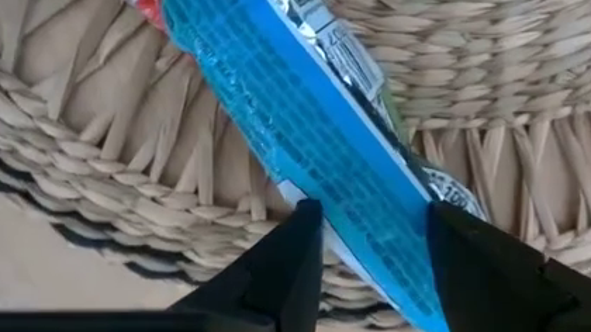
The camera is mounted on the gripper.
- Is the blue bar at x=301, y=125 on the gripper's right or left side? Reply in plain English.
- Left, judging by the image.
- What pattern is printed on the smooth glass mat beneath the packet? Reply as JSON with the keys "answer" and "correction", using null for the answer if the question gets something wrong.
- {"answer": null, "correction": "The mat beneath the packet is not smooth glass; it is woven from a straw-like fibre."}
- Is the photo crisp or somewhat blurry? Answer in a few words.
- Somewhat blurry
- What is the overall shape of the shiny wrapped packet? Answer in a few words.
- Long and narrow
